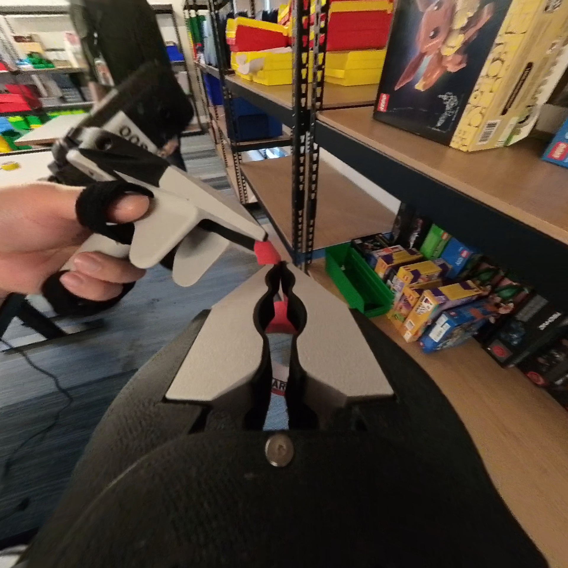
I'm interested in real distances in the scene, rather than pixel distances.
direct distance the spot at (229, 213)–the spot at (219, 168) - 158.7 inches
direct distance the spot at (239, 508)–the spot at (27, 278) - 8.1 inches
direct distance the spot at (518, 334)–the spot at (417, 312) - 9.2 inches
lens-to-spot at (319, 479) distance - 1.8 inches
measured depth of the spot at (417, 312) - 25.6 inches
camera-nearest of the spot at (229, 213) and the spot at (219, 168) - The spot at (229, 213)
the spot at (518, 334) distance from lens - 23.4 inches
